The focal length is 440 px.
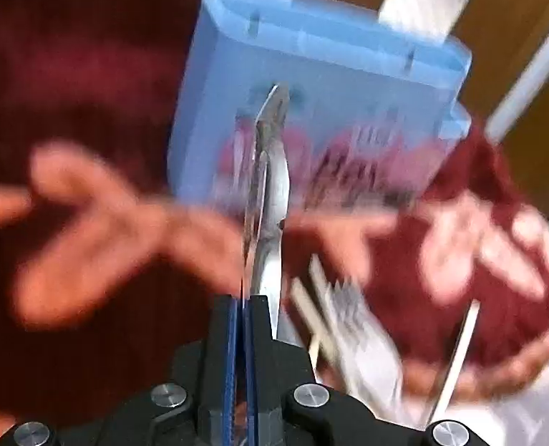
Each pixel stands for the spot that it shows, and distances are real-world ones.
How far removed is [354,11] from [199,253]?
145.1 cm

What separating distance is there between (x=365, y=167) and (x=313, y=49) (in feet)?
0.312

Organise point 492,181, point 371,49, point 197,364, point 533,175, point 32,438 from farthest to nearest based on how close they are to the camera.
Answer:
point 533,175
point 492,181
point 371,49
point 197,364
point 32,438

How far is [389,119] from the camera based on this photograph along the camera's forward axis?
0.237 m

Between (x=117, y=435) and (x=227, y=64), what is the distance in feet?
0.543

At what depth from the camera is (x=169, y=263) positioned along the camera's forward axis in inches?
8.60

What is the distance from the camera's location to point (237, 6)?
221 mm

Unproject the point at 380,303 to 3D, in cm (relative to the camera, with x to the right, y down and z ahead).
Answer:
(6.2, 4.8, 25.3)

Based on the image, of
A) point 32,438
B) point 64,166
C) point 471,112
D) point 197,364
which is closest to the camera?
point 32,438

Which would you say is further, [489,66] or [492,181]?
[489,66]

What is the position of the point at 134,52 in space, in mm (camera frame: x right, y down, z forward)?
(-110, -135, 321)

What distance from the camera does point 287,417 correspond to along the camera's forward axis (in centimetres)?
8.0

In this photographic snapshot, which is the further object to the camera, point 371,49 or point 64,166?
point 371,49

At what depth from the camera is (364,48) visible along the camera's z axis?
0.880ft

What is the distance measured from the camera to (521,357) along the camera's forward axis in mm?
268

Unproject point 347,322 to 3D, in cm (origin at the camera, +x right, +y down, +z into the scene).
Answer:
(3.9, 5.3, 23.0)

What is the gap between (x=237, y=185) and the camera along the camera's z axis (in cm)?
24.8

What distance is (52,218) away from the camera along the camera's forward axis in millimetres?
207

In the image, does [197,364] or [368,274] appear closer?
[197,364]

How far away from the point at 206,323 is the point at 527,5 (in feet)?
5.089

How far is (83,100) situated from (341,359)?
0.227 metres

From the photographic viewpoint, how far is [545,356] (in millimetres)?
278

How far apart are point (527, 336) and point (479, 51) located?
1.399 meters
